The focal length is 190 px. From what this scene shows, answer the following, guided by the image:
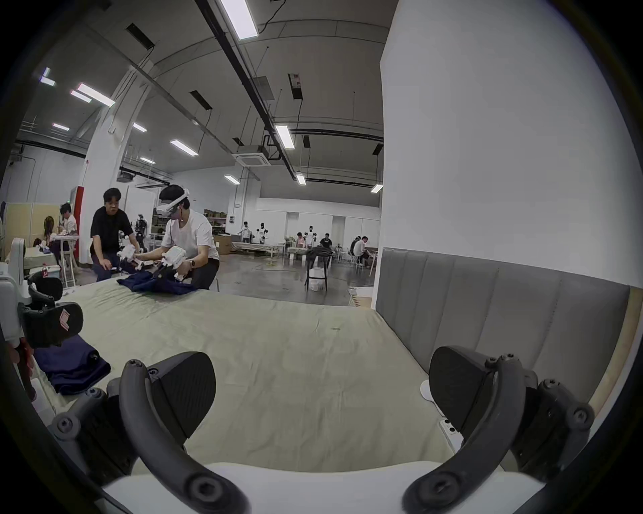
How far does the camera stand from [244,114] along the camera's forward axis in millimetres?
5105

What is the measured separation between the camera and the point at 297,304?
3.606ft

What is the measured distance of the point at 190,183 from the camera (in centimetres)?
789.6

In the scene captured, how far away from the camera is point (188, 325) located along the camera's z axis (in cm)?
62.0

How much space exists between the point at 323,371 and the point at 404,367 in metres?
0.274

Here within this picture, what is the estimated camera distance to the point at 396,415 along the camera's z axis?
1.081 feet

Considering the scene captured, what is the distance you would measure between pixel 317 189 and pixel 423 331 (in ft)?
27.361

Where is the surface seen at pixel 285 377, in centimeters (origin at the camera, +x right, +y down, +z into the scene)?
(-9.9, 33.4, 45.6)

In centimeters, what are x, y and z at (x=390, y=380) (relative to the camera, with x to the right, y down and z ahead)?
(20.4, 36.4, 46.7)

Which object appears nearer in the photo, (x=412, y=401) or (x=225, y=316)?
(x=412, y=401)

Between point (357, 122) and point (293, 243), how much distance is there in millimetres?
5289

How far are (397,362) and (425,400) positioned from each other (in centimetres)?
19.3

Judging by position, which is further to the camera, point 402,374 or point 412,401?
point 402,374

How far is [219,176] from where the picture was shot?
8015 millimetres

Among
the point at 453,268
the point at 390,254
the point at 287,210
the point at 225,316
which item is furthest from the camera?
the point at 287,210

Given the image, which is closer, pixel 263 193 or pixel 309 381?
pixel 309 381

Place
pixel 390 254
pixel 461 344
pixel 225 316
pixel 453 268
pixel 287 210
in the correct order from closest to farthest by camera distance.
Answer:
pixel 461 344 → pixel 453 268 → pixel 225 316 → pixel 390 254 → pixel 287 210

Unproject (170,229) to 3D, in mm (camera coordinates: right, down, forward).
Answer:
(-1243, -230, 1245)

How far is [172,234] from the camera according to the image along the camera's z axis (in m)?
1.245

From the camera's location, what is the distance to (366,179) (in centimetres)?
891.4

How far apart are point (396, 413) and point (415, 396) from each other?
0.310ft

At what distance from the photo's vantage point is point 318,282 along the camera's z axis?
10.735 ft

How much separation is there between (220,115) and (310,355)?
25.667 feet
